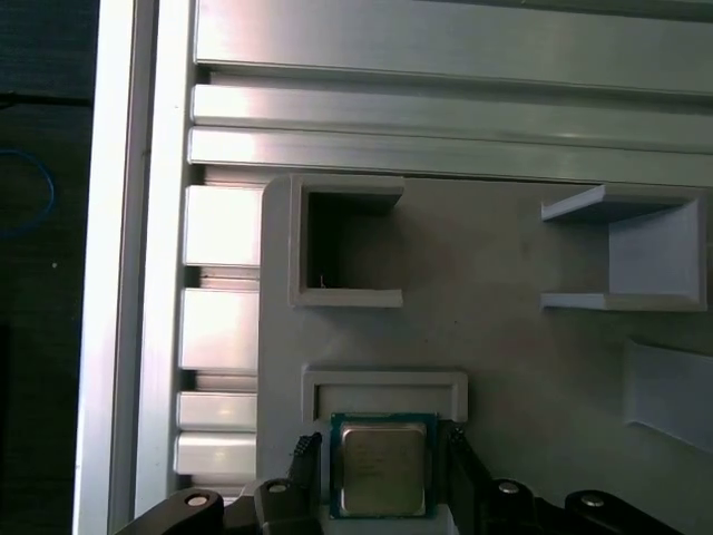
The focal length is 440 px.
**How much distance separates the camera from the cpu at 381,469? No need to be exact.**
About 15 cm.

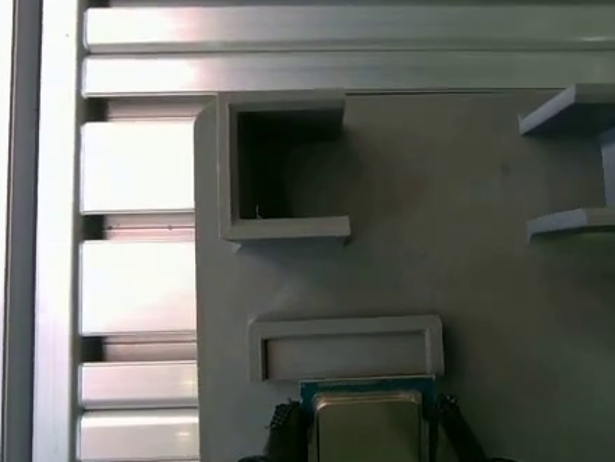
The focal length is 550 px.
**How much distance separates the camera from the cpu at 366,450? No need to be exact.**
About 15 cm.

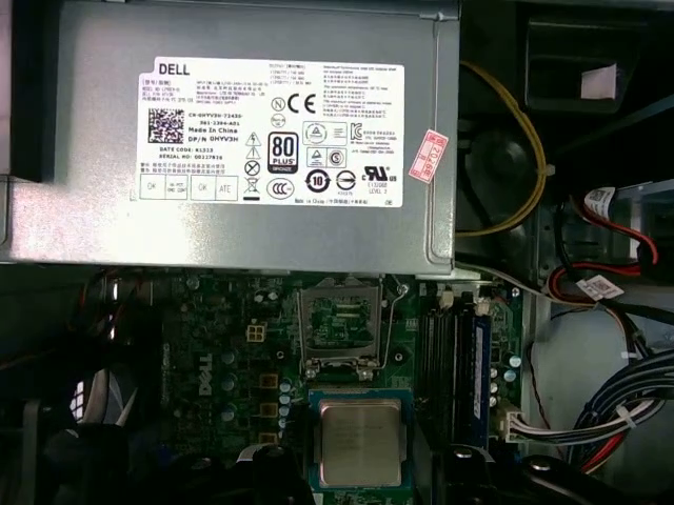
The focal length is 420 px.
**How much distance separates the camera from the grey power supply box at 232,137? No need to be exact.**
About 12 cm.

